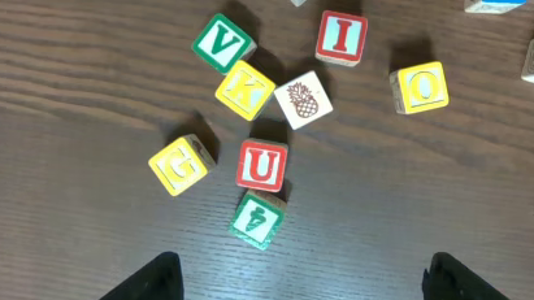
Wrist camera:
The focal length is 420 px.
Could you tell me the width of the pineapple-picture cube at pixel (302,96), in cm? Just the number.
3.0
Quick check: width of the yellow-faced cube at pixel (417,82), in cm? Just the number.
3.4
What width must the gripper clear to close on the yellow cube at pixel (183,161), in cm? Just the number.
3.6
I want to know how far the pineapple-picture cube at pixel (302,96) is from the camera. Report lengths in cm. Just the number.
27.8
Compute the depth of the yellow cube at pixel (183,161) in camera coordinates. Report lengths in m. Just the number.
0.282
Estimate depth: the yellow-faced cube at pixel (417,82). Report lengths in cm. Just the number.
27.7
